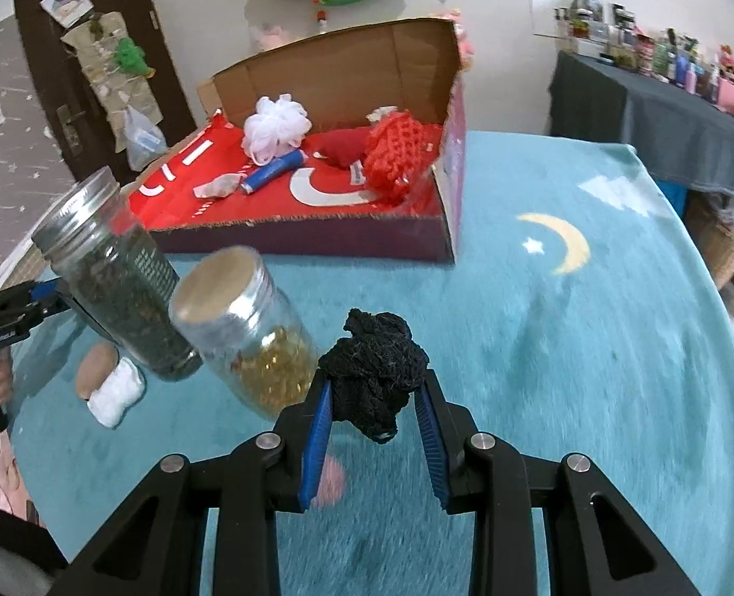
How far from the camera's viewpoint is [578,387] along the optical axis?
125 millimetres

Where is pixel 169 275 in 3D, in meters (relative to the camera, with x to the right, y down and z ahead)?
(-0.111, -0.012, 0.157)

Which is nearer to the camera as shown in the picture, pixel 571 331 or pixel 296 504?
pixel 296 504

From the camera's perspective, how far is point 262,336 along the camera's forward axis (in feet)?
0.353

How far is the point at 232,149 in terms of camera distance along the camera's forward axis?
40.0cm

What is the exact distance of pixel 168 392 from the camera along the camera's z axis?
0.562 ft

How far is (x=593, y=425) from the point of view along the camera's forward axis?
110 millimetres

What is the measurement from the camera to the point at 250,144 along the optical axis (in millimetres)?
335

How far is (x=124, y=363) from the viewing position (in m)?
0.167

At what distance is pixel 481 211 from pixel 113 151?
1.628 metres

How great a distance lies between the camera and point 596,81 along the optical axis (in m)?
0.513

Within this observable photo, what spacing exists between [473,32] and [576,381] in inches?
50.76

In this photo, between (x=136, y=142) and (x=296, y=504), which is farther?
(x=136, y=142)

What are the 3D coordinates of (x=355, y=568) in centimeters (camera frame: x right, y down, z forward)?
(-0.5, 10.7, 9.5)

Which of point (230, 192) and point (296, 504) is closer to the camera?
point (296, 504)

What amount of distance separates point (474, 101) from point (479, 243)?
1209mm

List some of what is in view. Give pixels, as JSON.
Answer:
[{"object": "black mesh scrunchie", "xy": [375, 368]}]

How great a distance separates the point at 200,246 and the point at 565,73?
1.188m
